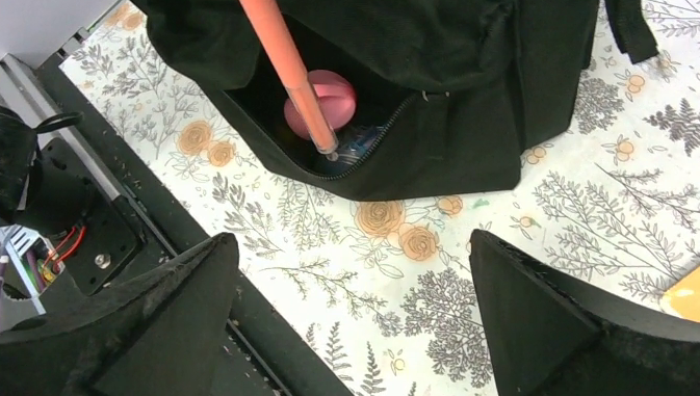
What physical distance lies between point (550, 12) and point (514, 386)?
0.522 feet

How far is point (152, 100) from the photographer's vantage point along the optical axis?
1.631 feet

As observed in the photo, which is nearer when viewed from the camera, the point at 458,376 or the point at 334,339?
the point at 458,376

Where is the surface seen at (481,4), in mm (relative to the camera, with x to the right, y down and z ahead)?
(59, -87, 200)

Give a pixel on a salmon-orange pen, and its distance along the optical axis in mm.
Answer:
(274,26), 168 mm

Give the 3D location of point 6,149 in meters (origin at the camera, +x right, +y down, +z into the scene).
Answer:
(-0.274, -0.039, 0.357)

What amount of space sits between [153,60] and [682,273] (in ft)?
1.793

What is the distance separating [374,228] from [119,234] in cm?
24.9

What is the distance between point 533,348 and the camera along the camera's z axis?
0.096 m

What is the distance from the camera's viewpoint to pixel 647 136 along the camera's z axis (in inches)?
13.00

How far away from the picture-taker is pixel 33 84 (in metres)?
0.574

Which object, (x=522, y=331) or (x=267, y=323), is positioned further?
(x=267, y=323)

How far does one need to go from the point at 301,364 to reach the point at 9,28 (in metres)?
0.600

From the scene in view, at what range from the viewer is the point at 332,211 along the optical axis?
1.260 ft

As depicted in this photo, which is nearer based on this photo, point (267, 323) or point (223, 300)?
point (223, 300)

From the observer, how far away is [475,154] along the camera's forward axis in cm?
28.6

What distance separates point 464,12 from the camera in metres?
0.209

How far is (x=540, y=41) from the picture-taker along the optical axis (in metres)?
0.209
